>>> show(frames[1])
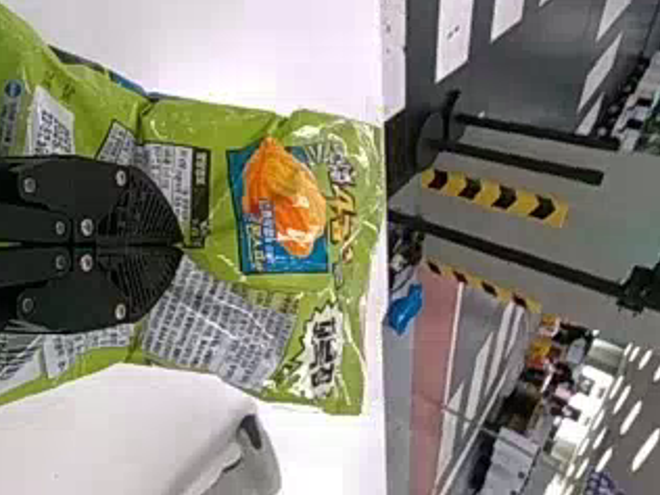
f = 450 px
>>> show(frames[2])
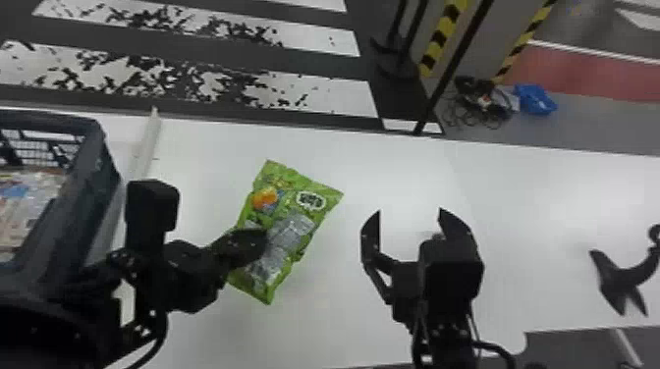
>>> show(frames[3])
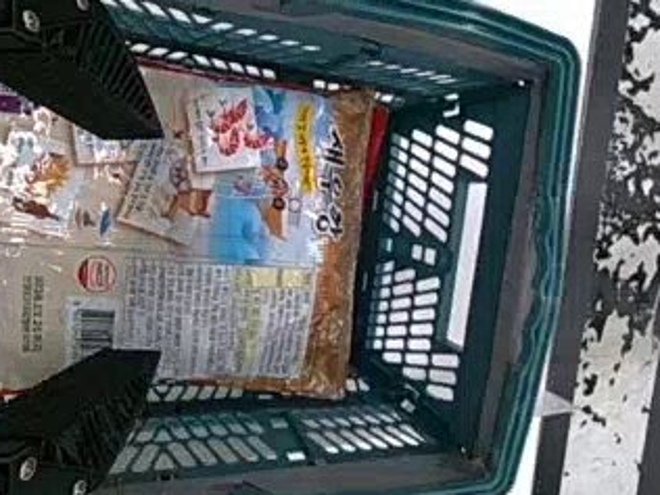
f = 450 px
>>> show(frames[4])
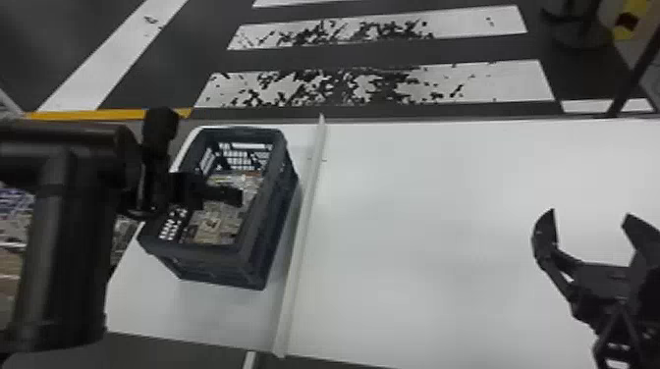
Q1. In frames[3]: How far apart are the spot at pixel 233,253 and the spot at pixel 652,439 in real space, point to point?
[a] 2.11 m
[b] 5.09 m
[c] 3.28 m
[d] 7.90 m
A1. [a] 2.11 m

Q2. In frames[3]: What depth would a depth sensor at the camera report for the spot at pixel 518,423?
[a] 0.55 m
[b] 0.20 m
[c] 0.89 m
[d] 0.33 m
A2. [b] 0.20 m

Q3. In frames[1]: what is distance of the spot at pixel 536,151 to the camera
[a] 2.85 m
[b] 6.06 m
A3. [a] 2.85 m

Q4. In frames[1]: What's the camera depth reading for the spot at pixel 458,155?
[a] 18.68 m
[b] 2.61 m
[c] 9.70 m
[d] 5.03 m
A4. [b] 2.61 m

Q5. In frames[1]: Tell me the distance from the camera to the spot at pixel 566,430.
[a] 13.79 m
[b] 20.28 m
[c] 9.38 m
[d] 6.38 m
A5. [c] 9.38 m

